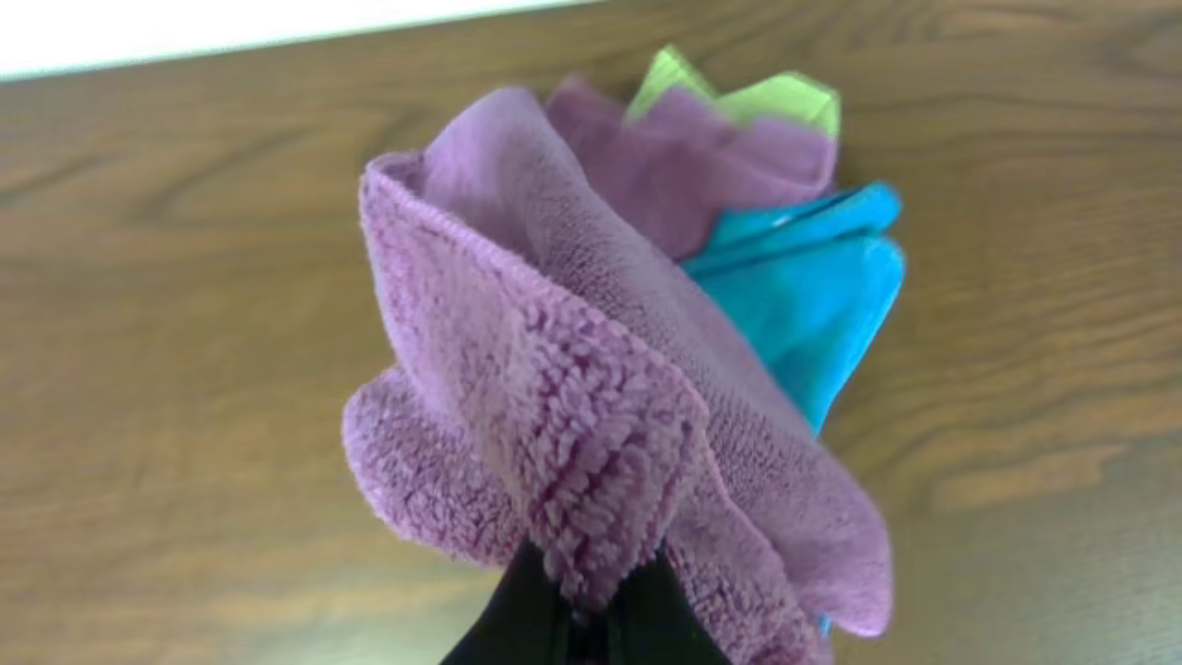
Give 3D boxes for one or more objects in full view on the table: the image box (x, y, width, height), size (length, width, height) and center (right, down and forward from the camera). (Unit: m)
1. green cloth: [628, 46, 212, 91]; [0.120, 0.040, 0.026]; [0.085, -0.137, 0.358] m

